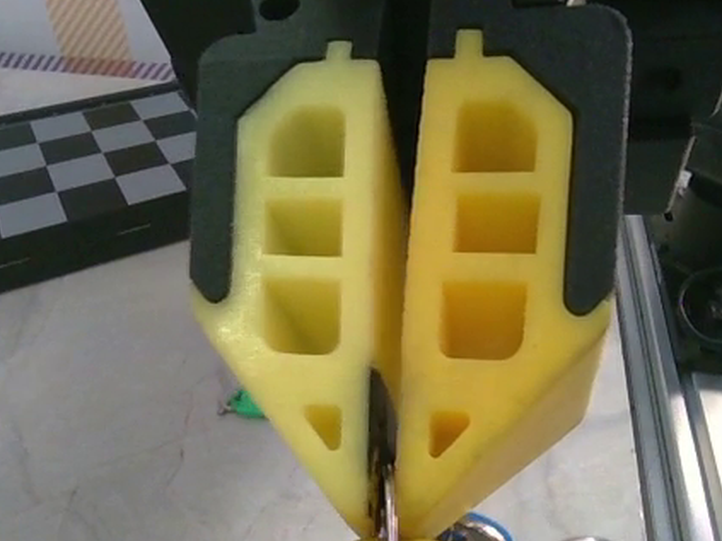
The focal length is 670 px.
the point at x=96, y=471 distance from lens: 33.8 centimeters
distance from camera to the point at x=17, y=371: 39.4 centimeters
camera-nearest of the point at x=149, y=453 and the point at x=538, y=444: The point at x=538, y=444
lens-to-point at x=133, y=471 distance: 33.8 centimeters
distance from camera to the point at x=364, y=91: 9.1 centimeters
